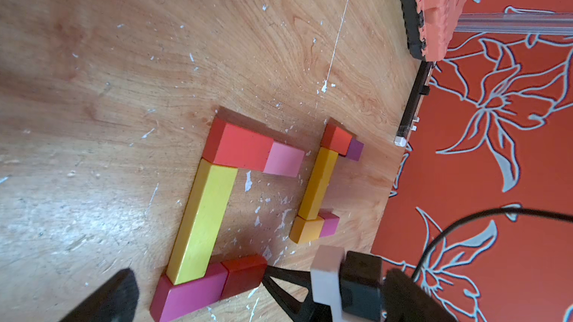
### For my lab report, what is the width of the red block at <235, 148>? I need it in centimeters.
2.9 centimeters

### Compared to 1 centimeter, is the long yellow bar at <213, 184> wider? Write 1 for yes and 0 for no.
1

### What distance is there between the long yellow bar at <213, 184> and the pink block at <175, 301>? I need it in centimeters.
8.8 centimeters

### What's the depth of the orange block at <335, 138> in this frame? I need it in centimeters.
32.1 centimeters

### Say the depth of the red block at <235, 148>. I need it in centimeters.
19.5 centimeters

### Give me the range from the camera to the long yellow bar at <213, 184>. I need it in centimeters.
18.9 centimeters

